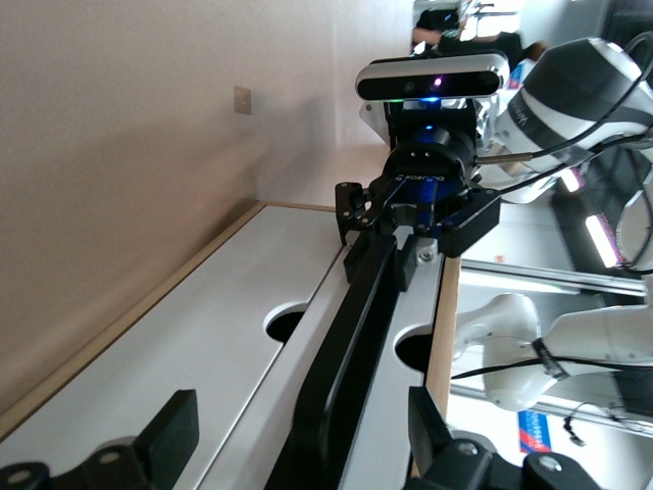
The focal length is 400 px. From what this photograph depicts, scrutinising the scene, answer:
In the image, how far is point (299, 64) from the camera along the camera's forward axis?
47.6 centimetres

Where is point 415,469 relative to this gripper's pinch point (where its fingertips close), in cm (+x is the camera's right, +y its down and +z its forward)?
(4.6, 2.9, -0.2)

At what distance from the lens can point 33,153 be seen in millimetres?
193

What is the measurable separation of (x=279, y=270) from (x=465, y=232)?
5.58 inches

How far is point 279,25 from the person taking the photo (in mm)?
413

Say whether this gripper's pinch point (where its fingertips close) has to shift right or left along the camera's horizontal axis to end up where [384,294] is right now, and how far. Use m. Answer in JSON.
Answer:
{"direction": "right", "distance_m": 0.045}

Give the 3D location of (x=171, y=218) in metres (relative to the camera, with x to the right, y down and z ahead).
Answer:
(-0.118, -0.023, 0.295)

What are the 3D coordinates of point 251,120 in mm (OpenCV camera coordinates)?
(-76, -125, 385)

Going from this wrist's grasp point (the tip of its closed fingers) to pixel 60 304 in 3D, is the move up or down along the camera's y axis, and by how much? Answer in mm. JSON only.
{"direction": "up", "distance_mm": 32}

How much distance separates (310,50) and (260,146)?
180 mm

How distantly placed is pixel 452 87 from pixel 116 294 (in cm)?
28.0

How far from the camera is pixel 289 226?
36.6cm

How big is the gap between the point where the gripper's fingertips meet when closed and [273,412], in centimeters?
3.8

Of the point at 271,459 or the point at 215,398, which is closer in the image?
the point at 271,459

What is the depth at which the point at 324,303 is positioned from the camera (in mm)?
266

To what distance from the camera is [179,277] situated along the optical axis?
0.299 meters

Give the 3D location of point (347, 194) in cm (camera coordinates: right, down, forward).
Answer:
(1.5, -4.7, 33.7)

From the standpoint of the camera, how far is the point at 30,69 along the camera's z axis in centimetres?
18.8

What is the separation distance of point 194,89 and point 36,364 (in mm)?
212

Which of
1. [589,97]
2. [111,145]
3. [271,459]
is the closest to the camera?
[271,459]

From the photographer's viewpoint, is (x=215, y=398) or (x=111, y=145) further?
(x=111, y=145)

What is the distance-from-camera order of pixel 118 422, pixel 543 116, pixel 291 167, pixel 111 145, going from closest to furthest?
pixel 118 422 → pixel 111 145 → pixel 543 116 → pixel 291 167

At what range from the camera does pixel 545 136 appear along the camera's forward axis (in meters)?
0.389

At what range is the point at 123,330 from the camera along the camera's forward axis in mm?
250

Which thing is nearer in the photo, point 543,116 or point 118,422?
point 118,422

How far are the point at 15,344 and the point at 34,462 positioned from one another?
0.399 ft

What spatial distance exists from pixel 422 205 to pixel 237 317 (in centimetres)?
16.0
